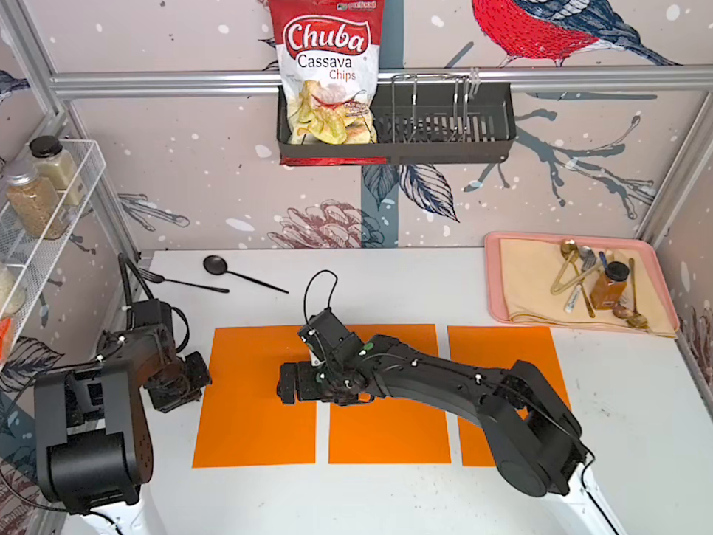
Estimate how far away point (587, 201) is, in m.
1.211
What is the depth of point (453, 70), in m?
0.971
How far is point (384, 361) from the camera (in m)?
0.715
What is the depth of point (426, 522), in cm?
85.1
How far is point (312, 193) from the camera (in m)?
1.178
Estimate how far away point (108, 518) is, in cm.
54.2
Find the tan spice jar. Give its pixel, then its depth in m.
(53, 161), 0.815 m
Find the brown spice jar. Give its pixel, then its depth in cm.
(32, 199), 76.3 cm
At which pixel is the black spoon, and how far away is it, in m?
(215, 264), 1.187 m
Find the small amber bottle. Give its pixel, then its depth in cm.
(607, 290), 106.9 cm
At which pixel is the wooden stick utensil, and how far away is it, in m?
(634, 309), 1.106 m
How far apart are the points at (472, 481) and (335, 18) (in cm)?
77.2
